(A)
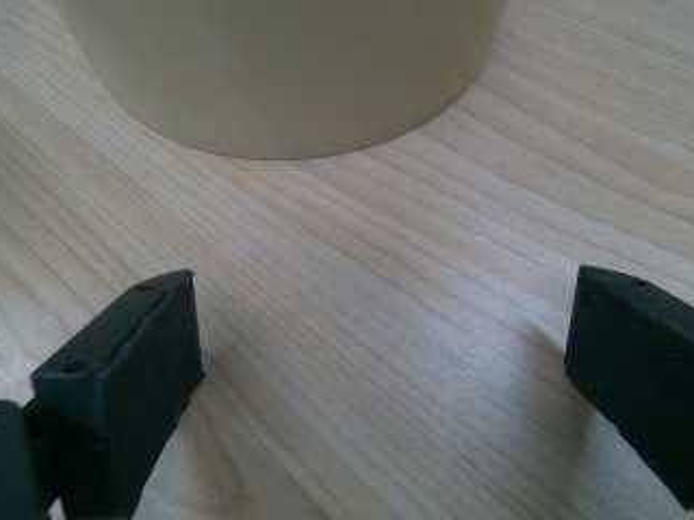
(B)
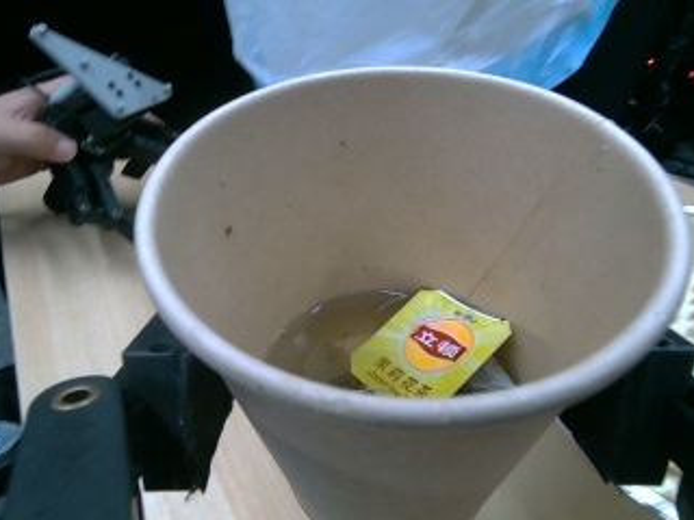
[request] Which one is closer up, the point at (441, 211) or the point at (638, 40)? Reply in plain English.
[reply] Checking the point at (441, 211) against the point at (638, 40), the one with less depth is the point at (441, 211).
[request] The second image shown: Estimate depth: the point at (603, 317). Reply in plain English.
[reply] From the lens, the point at (603, 317) is about 7.3 centimetres away.
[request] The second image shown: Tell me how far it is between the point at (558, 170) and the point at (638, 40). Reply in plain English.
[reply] The point at (558, 170) and the point at (638, 40) sit about 181.5 centimetres from each other.
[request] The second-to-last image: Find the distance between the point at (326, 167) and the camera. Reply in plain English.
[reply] The distance from the camera to the point at (326, 167) comes out to 12.9 centimetres.
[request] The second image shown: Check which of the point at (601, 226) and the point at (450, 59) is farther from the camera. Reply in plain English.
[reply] Comparing how far the point at (601, 226) and the point at (450, 59) are from the camera, the farther is the point at (450, 59).
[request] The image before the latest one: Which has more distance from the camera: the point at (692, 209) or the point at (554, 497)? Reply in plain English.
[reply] Ranking the point at (554, 497) and the point at (692, 209) by depth, the farther comes out as the point at (692, 209).
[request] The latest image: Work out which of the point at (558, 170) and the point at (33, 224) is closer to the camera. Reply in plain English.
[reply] Between the point at (558, 170) and the point at (33, 224), the one that comes first in depth is the point at (558, 170).
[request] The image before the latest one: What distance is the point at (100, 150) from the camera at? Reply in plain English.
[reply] The point at (100, 150) sits 13.2 centimetres from the camera.
